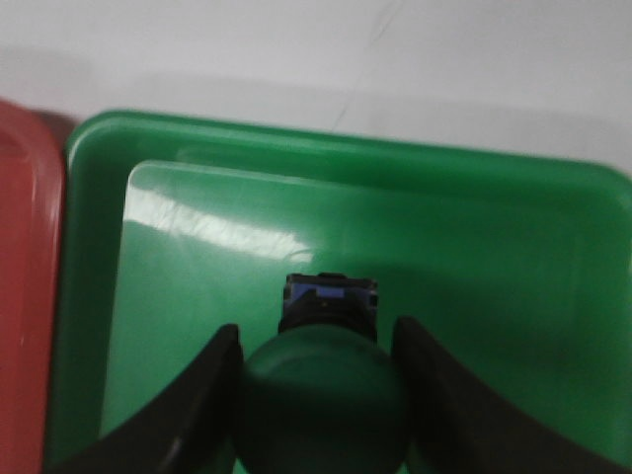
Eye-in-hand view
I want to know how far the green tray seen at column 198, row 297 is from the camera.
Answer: 23.5 cm
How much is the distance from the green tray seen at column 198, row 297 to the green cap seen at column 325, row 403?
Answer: 15.4 cm
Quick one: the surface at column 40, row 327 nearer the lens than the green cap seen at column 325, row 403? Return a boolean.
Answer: false
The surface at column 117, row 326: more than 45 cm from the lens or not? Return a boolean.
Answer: false
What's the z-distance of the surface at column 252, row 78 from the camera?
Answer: 23.4 cm
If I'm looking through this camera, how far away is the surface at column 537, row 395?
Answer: 22.7 cm
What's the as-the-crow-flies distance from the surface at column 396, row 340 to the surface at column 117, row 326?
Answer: 17.1 cm
